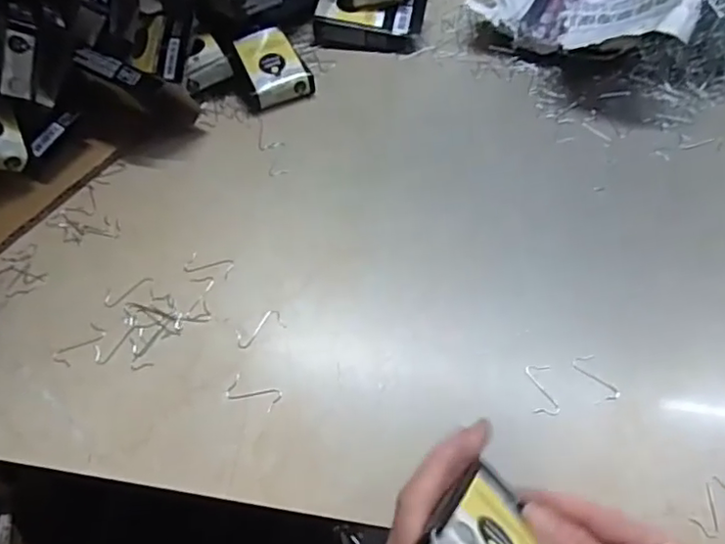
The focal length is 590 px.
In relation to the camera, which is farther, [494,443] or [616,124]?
[616,124]

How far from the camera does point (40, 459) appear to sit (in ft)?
1.179

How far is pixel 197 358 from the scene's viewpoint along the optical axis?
40.2 centimetres

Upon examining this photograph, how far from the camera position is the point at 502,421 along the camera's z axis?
1.189ft

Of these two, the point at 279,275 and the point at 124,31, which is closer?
the point at 279,275

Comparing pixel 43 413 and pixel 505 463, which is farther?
pixel 43 413

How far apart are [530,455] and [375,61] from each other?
0.379 m

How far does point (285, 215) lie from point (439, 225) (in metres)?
0.120

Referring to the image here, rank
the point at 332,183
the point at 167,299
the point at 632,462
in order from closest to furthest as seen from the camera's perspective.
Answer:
the point at 632,462
the point at 167,299
the point at 332,183

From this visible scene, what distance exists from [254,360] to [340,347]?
5.9 centimetres

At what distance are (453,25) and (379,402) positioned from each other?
38.3 centimetres

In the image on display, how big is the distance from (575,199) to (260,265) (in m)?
0.247

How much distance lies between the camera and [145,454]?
367mm

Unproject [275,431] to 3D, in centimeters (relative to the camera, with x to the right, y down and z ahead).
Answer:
(-5.5, 10.3, 37.0)

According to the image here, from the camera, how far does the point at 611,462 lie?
34.1cm

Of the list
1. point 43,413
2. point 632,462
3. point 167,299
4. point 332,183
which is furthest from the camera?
point 332,183

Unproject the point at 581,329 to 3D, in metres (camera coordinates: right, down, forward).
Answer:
(0.151, 0.040, 0.392)

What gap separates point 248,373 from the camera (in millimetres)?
394

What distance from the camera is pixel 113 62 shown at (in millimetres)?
476

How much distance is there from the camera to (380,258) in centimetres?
43.6

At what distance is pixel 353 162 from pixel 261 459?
249mm

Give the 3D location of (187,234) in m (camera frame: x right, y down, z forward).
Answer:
(-0.133, -0.027, 0.458)

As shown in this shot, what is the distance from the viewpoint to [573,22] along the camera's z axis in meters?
0.509
